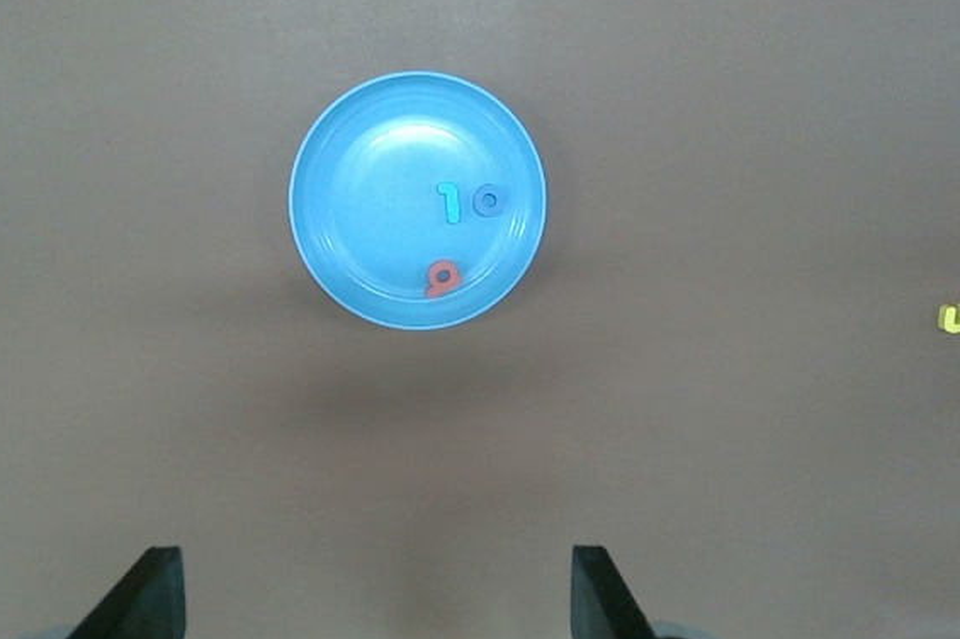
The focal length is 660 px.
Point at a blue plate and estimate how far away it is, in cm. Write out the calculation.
Position in the image: (418, 177)
Edge pixels: (289, 201), (544, 201)
Apparent span = 544 - 289 = 255 px
Physical span ≈ 19.6 cm
Depth = focal length × physical span / apparent span = 660 × 19.6 / 255 = 50.7 cm
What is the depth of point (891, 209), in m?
0.540
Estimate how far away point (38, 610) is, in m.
0.619
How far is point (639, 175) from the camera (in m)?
0.529
